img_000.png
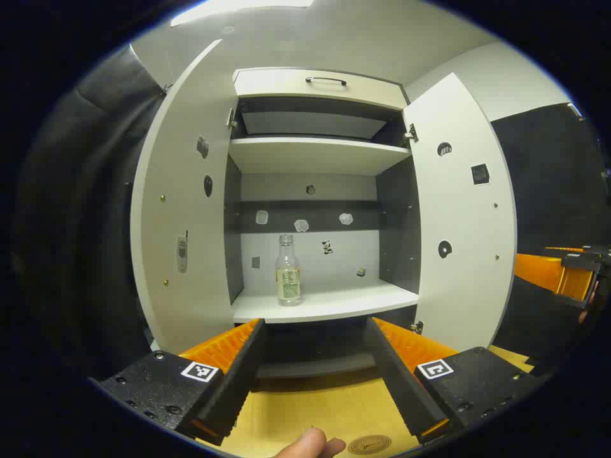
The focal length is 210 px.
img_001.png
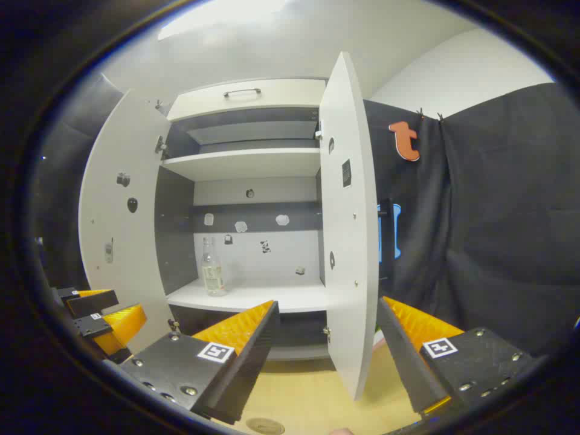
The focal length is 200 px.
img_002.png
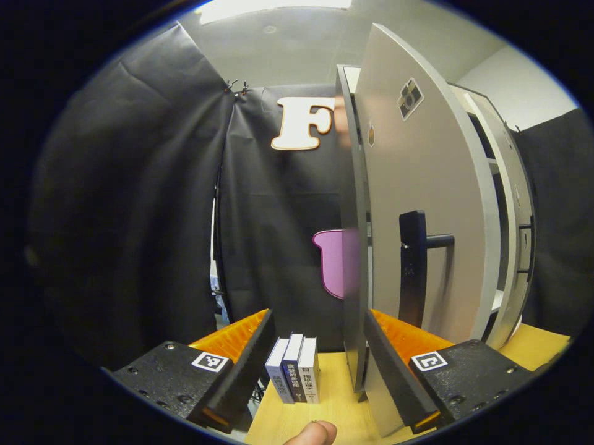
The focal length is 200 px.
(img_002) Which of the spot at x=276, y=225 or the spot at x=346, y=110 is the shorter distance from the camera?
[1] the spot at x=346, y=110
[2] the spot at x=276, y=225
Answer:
[1]
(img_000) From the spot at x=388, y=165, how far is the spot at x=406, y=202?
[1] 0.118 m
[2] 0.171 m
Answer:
[2]
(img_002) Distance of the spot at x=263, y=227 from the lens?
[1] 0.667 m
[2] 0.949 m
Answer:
[1]
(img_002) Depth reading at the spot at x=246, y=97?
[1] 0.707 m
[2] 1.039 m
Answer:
[1]
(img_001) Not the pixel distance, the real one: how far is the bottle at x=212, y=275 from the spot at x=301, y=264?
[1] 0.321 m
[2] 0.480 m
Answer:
[1]
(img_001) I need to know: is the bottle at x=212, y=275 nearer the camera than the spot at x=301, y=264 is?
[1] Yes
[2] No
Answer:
[1]
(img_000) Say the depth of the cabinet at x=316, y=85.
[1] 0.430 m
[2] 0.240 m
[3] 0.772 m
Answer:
[1]
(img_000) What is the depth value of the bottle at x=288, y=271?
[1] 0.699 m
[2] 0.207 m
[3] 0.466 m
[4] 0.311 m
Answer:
[3]
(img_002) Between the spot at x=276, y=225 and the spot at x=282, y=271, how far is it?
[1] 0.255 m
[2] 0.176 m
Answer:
[2]
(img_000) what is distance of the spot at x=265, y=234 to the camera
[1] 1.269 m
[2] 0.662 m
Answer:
[2]
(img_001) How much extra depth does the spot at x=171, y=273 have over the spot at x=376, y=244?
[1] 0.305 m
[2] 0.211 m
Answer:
[1]
